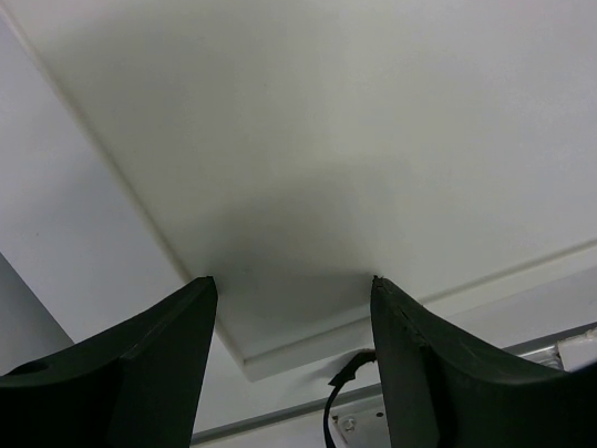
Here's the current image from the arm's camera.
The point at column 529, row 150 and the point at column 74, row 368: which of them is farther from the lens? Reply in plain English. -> That would be the point at column 529, row 150.
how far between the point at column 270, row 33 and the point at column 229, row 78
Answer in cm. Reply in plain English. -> roughly 1.7 centimetres
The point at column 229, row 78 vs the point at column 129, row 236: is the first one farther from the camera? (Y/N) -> N
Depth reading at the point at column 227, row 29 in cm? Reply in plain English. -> I'd estimate 12.5 centimetres.
